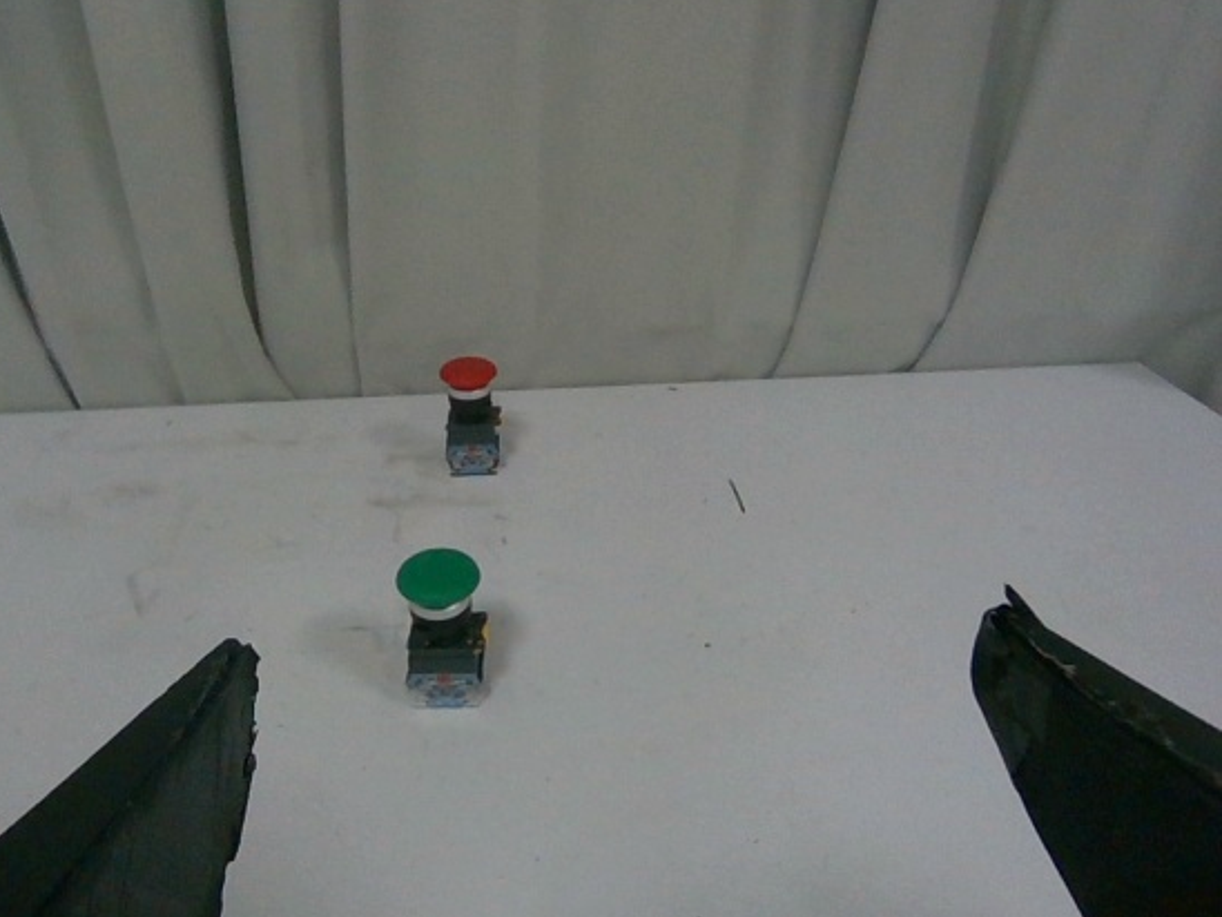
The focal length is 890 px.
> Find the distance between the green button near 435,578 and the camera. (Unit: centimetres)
about 40.3 cm
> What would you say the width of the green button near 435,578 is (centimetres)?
about 3.6 cm
